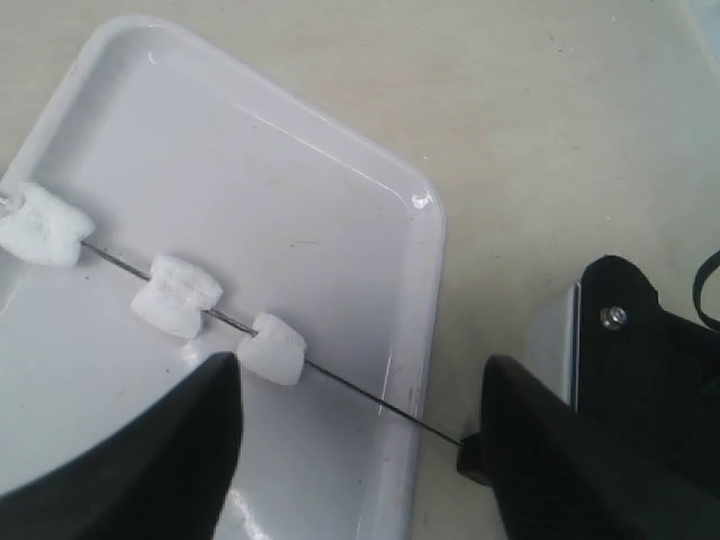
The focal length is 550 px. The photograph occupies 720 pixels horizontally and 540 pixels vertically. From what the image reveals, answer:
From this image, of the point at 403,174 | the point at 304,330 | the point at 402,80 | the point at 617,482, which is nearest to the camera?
the point at 617,482

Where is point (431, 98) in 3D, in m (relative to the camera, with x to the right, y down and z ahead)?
(0.046, -0.093, 0.351)

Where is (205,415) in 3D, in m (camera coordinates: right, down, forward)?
(-0.026, 0.029, 0.094)

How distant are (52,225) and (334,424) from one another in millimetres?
138

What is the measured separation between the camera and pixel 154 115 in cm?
23.9

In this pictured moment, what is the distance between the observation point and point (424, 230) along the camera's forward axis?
11.97 inches

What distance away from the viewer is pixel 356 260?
276 millimetres

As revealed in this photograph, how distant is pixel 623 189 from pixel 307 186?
30.1 cm

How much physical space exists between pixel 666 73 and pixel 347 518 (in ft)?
1.805

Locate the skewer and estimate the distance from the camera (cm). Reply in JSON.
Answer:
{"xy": [360, 392], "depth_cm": 25.3}

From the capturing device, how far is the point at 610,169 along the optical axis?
1.476ft

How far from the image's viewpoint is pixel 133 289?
0.211m

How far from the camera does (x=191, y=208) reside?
235 millimetres

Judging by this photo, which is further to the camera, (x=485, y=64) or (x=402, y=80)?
(x=485, y=64)

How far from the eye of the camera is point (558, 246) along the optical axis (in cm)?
37.9

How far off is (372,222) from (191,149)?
0.320 feet

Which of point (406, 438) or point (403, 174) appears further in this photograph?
point (403, 174)

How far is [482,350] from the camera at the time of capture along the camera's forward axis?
1.009 ft
